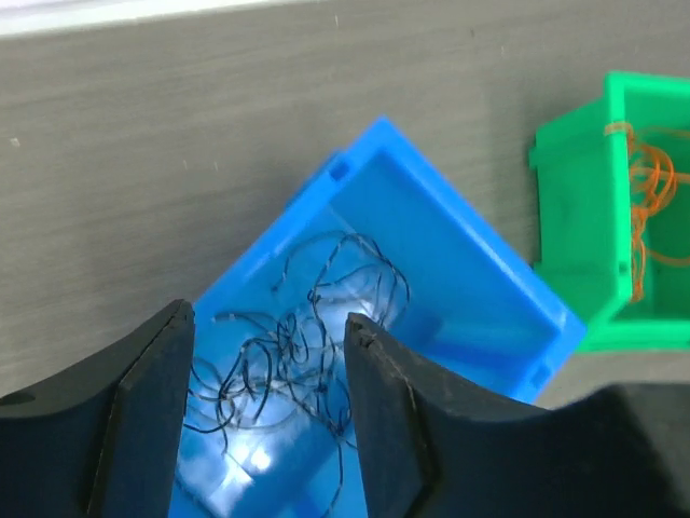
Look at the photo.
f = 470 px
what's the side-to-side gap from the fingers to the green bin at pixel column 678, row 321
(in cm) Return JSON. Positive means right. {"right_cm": 28.3}
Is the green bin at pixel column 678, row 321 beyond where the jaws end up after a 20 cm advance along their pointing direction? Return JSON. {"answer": false}
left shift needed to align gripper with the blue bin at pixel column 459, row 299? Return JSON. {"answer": false}
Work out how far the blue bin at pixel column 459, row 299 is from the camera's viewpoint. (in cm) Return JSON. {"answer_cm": 28.0}
